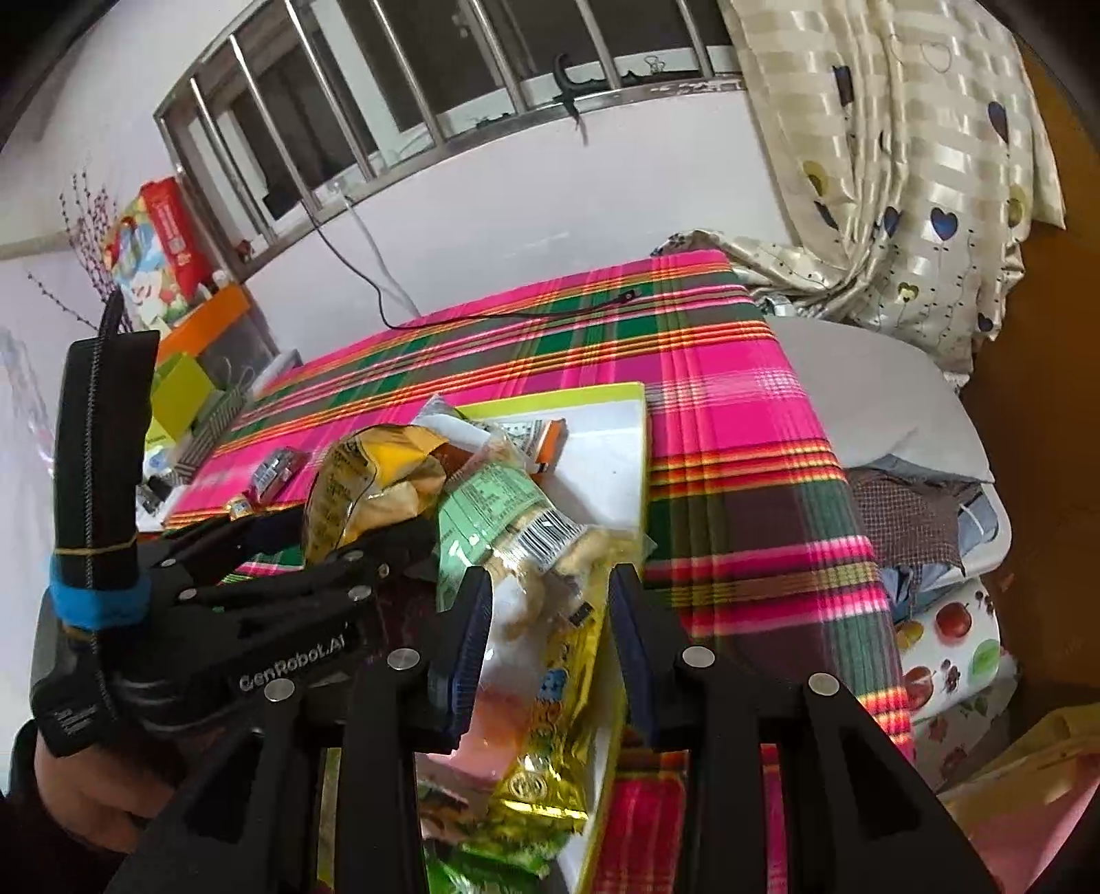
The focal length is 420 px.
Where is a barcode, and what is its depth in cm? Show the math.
Location: (544, 541)
Endpoints: (528, 557), (566, 517)
Size in the image = √((566 - 528)² + (557 - 517)²) = 55 px
Real size ≈ 2.1 cm
Distance from the camera = focal length × real size / size in the image = 420 × 2.1 / 55 = 16.0 cm
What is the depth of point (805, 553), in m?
0.165
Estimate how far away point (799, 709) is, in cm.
6.2
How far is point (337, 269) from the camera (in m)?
0.664
